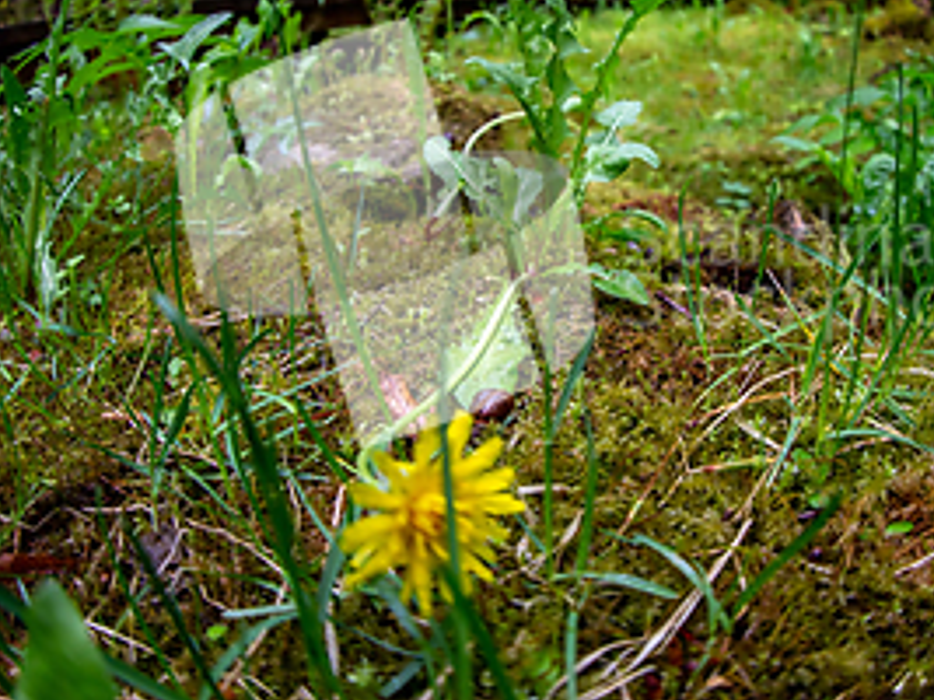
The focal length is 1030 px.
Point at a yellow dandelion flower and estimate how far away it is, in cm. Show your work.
Position in the image: (425, 512)
Edge pixels: (355, 582), (501, 449)
Size in pixels = sqrt((501 - 355)^2 + (582 - 449)^2) = 197 px
Physical size ≈ 4.0 cm
Depth = focal length * physical size / size in pixels = 1030 * 4.0 / 197 = 20.9 cm
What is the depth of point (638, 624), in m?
0.240
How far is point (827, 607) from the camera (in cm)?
24.5
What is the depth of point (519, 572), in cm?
24.9
